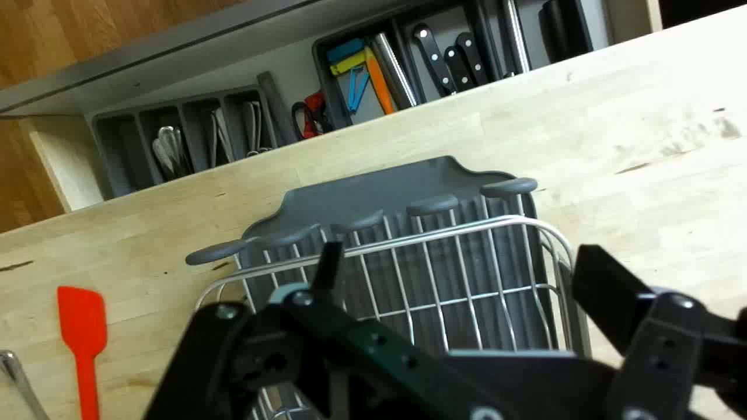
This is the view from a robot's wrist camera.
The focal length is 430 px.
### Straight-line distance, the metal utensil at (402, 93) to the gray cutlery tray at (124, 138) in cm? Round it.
43 cm

